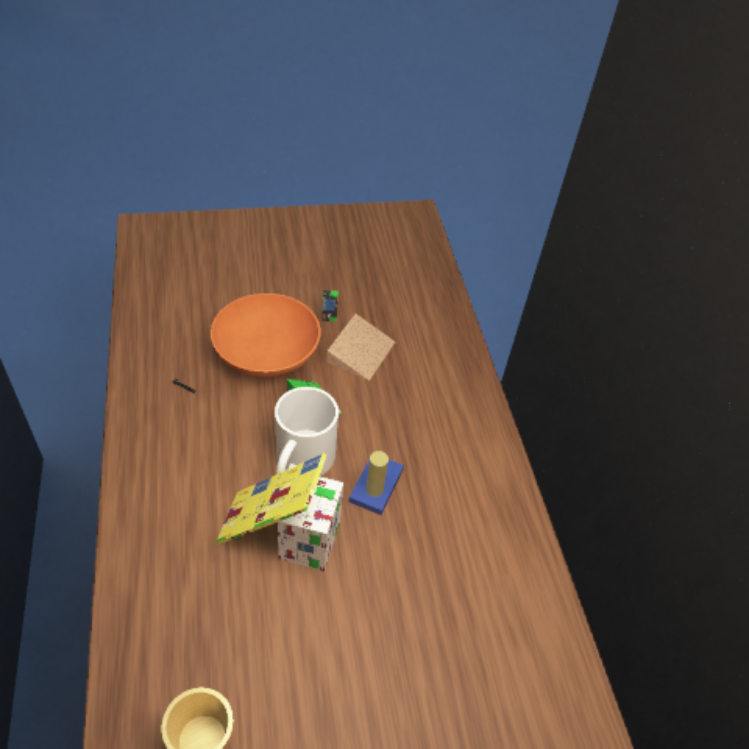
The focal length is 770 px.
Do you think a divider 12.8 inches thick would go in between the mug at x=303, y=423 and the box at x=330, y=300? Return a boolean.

False

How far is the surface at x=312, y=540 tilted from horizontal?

About 90°.

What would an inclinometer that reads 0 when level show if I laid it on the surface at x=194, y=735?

About 0°.

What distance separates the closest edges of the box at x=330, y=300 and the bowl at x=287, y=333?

About 1.0 inches.

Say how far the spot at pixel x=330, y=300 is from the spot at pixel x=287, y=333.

About 2.9 inches.

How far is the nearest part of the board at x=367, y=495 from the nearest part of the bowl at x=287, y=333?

About 6.0 inches.

